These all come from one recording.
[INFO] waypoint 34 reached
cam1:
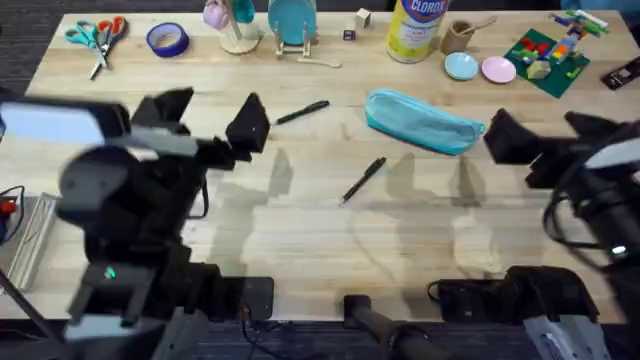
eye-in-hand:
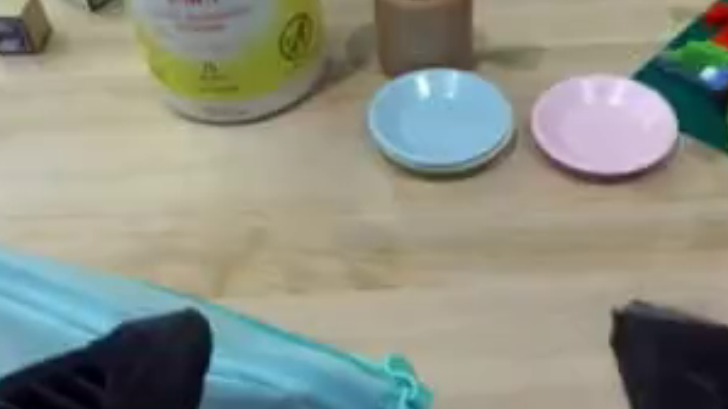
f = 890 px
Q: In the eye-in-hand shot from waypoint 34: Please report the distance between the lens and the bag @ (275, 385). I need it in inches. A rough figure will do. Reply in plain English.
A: Estimated at 12 inches.
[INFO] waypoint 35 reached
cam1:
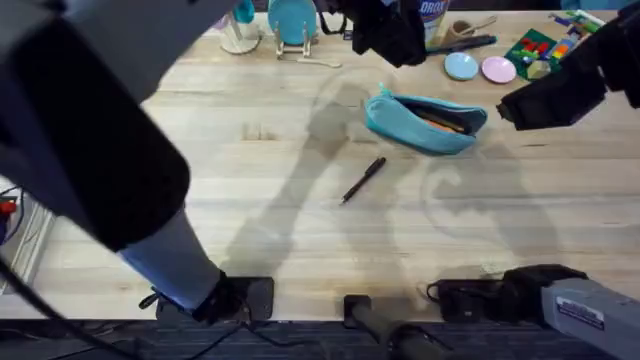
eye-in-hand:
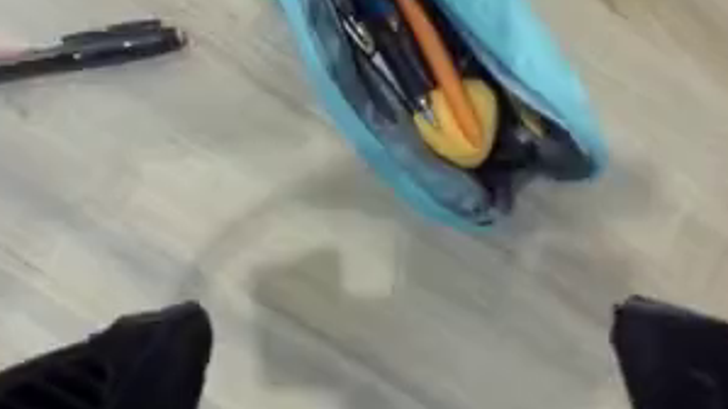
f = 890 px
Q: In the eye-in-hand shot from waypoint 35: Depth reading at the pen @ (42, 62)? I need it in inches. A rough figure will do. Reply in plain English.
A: Somewhere near 17 inches.
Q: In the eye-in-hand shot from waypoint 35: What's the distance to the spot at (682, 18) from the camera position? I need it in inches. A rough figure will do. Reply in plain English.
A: Close to 18 inches.
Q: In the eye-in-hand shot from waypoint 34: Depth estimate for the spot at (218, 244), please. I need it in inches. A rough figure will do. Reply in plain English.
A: The spot at (218, 244) sits about 18 inches away.
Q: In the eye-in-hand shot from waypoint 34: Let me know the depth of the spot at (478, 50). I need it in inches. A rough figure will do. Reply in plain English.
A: Around 22 inches.
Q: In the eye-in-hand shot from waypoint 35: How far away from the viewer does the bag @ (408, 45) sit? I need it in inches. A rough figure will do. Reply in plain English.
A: That's 16 inches.
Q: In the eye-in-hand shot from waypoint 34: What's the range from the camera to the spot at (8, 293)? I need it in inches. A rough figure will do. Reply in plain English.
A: Around 13 inches.
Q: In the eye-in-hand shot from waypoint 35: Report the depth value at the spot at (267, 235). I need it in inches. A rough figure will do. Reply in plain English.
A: It's roughly 18 inches from the lens.
